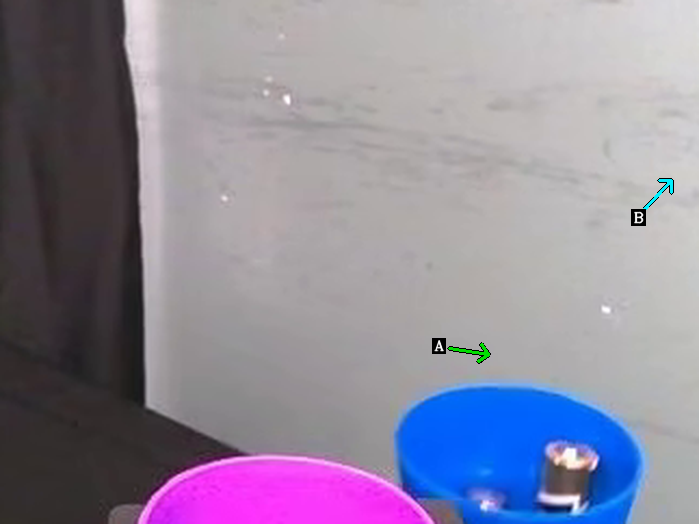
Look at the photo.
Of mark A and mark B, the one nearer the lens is mark B.
